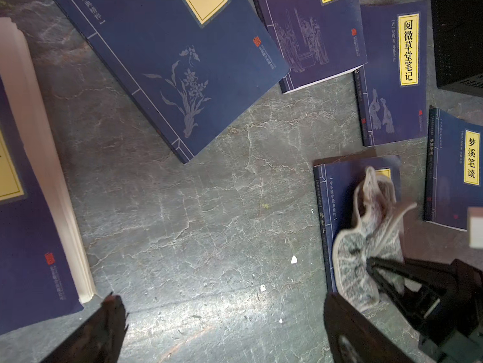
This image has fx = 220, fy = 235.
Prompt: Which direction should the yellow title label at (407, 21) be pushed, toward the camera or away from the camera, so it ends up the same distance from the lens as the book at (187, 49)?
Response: Toward the camera

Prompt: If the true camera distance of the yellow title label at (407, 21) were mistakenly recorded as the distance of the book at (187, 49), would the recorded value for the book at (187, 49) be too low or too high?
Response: Too high

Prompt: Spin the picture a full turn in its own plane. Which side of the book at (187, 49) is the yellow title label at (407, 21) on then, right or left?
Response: Right

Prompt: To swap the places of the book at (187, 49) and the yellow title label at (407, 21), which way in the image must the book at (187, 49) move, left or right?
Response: Right

